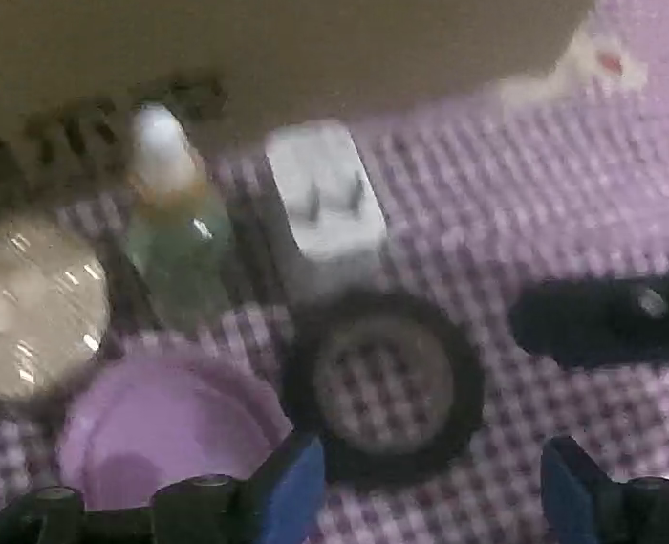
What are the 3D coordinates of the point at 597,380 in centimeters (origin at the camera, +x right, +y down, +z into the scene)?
(8.8, 3.7, 23.1)

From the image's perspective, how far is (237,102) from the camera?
0.23m

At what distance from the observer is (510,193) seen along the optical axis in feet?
0.86

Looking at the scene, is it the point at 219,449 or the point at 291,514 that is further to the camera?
the point at 219,449

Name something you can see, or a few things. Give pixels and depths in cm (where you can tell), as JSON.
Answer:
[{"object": "white cap", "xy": [162, 141]}, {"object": "purple checked cloth", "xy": [623, 224], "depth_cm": 26.2}, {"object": "round silver tin", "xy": [19, 311]}, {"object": "black toy tyre", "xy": [381, 386]}, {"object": "white charger", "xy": [325, 201], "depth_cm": 20.2}, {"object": "purple lid", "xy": [162, 435], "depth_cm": 20.3}]

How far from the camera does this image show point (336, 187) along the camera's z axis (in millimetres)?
204

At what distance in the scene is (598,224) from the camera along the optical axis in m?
0.26

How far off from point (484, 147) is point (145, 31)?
140 millimetres

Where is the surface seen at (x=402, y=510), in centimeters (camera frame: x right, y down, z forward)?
(1.9, 7.1, 20.6)

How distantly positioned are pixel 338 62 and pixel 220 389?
10.8 centimetres

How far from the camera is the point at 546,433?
0.22m

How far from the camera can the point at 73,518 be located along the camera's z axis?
9.1 cm

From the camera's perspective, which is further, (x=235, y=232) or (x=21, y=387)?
(x=235, y=232)

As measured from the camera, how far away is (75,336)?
175mm

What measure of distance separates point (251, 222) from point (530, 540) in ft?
0.45

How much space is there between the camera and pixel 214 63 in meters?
0.20

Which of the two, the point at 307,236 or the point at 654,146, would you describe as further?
the point at 654,146

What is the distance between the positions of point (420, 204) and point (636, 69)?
0.449 feet
